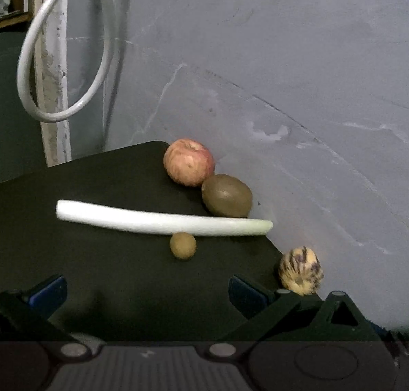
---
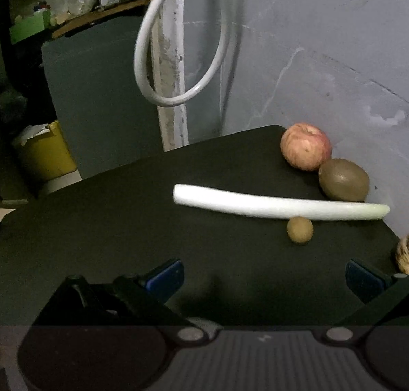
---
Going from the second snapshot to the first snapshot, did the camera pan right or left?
right
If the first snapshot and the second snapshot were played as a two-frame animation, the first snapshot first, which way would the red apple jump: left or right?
right
